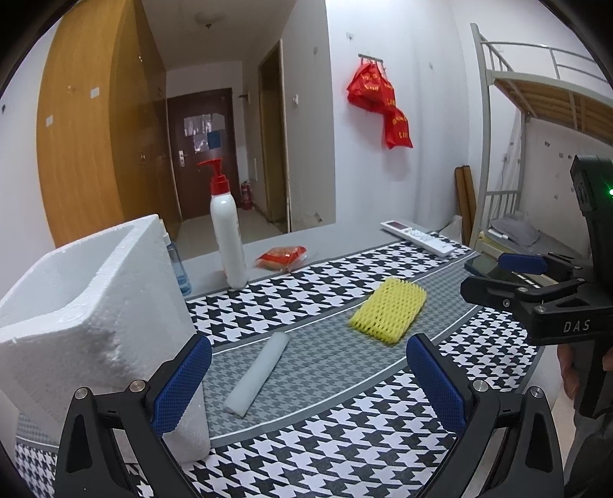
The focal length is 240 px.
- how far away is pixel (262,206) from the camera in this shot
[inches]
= 121.7
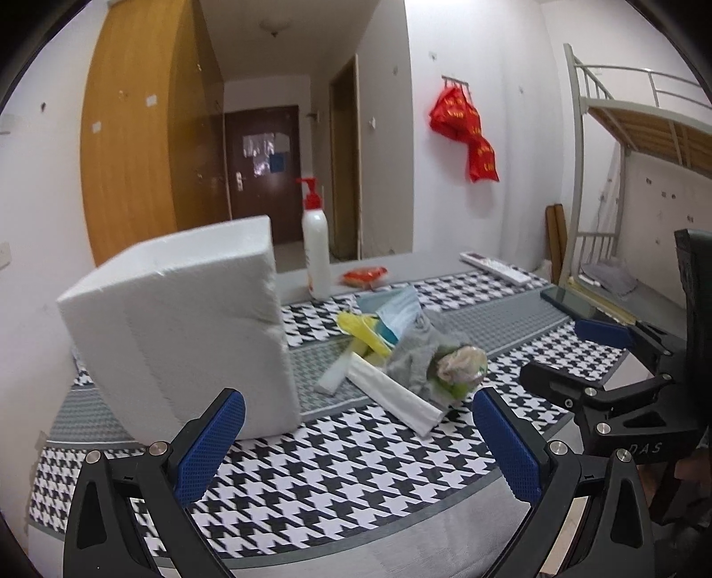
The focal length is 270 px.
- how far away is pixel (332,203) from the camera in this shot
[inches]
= 112.4
